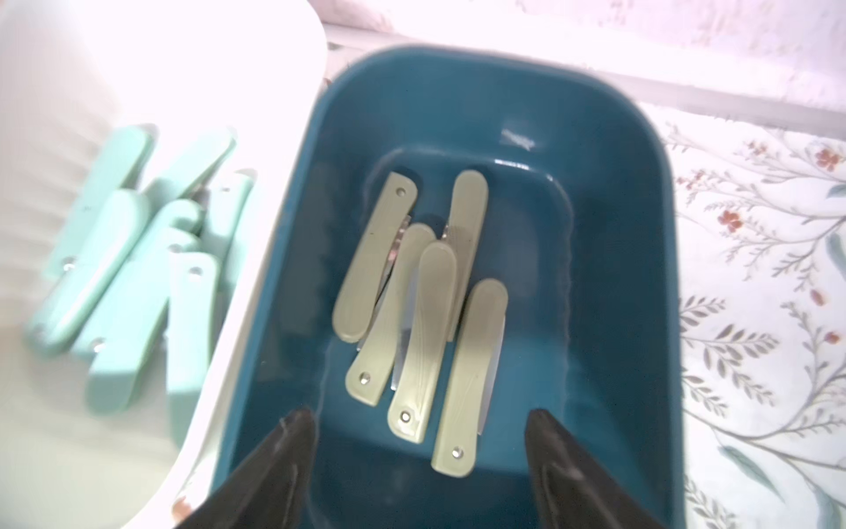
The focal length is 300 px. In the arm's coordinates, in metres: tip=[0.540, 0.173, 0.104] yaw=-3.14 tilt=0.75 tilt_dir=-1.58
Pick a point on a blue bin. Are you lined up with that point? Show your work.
Blue bin: pixel (424, 113)
Where the gripper would land if it went straight down: (419, 398)
Gap right in the picture ≈ 0.001 m
Gap up in the picture ≈ 0.149 m
Picture right, in the arm's axes = (cos(yaw), sin(yaw)) = (cos(-3.14), sin(-3.14)) = (-1.000, -0.002)
Picture up, in the arm's axes = (-sin(yaw), cos(yaw)) = (0.002, -1.000)
Move = gap right · picture right + gap up · picture up = 0.001 · (-1.000, -0.002) + 0.149 · (0.002, -1.000) = (-0.001, -0.149) m
Target = tip + move = (0.540, 0.173) + (-0.001, -0.149) = (0.539, 0.024) m
Length of the move = √((-0.001)² + (-0.149)²) = 0.149 m
Lined up (within 0.02 m)? 0.149 ≥ 0.02, so no
